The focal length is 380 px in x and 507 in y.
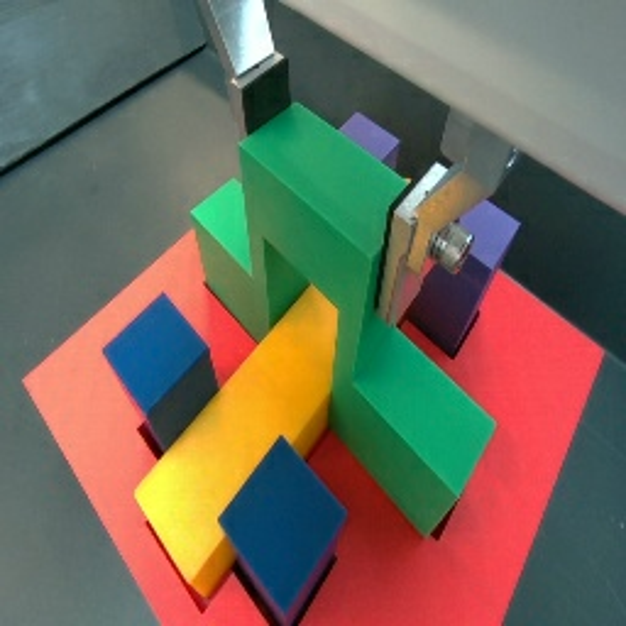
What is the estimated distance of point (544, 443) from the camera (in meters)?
0.192

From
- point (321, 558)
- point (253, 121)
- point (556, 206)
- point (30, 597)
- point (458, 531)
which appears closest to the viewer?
point (321, 558)

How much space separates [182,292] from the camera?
0.753ft

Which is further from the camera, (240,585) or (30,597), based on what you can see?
(30,597)

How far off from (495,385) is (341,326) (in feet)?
0.365

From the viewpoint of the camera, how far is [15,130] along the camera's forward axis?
0.352 meters

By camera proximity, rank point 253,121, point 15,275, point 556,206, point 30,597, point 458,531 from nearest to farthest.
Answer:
1. point 253,121
2. point 458,531
3. point 30,597
4. point 556,206
5. point 15,275

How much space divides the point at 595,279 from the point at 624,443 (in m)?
0.084

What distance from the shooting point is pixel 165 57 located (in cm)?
42.1

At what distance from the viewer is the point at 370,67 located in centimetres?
31.5

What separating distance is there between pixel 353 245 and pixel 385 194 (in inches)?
0.87

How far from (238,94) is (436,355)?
14.6 centimetres

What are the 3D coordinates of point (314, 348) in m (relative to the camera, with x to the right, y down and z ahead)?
(0.004, 0.013, 0.180)

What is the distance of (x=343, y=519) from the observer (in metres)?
0.122

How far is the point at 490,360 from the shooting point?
0.212 m

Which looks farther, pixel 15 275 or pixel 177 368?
pixel 15 275

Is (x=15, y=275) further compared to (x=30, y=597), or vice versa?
(x=15, y=275)

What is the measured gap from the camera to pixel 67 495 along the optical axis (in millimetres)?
228

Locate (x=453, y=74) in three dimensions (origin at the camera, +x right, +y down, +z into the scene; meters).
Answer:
(0.027, -0.033, 0.070)

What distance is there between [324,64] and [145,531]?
31.7cm

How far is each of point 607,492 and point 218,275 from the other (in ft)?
0.850

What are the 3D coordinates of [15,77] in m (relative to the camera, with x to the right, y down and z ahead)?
(-0.269, -0.164, 0.350)

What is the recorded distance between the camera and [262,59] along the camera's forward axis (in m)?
0.140
